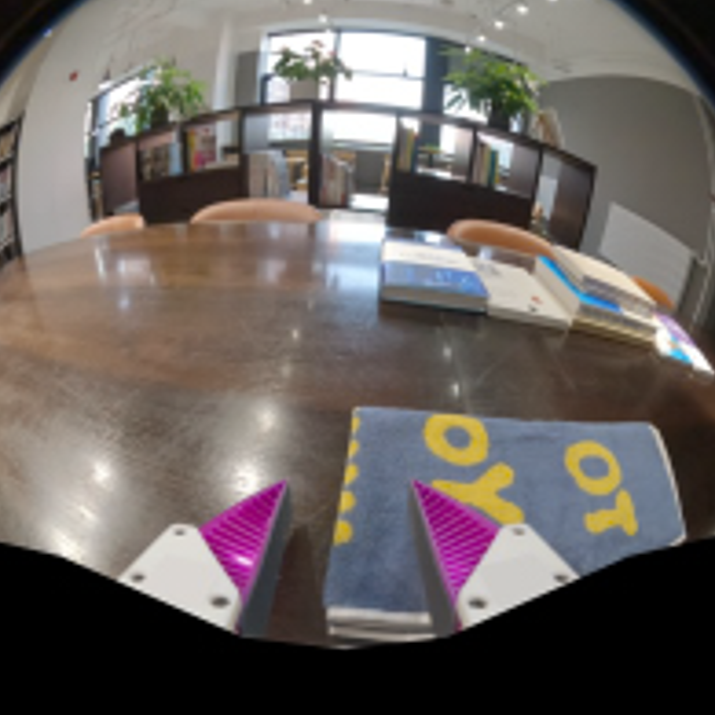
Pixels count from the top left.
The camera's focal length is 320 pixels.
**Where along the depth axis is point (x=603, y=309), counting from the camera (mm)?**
Roughly 420mm.

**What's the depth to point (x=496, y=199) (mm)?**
That's 1326mm.

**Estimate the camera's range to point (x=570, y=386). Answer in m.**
Close to 0.324m.

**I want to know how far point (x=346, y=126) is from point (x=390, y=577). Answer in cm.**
I'd say 573.3cm.

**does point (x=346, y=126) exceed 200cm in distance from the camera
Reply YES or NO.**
YES

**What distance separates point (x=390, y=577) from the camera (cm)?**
Somewhere near 15.1cm.

